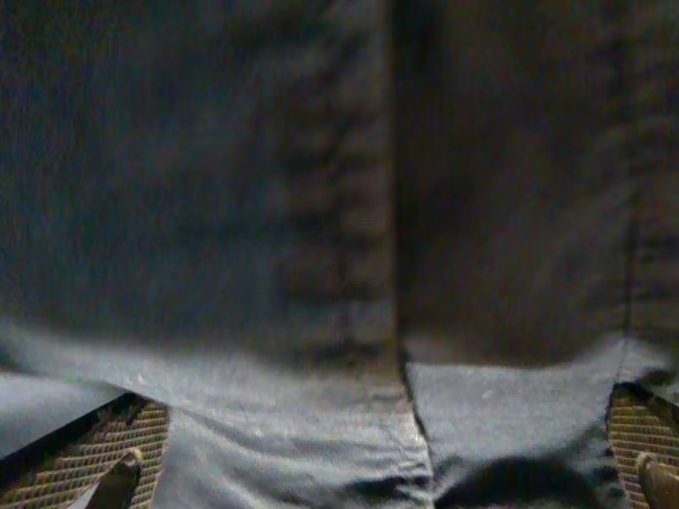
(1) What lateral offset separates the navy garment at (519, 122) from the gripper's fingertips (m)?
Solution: Right 0.019m
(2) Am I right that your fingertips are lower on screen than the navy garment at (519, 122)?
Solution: Yes
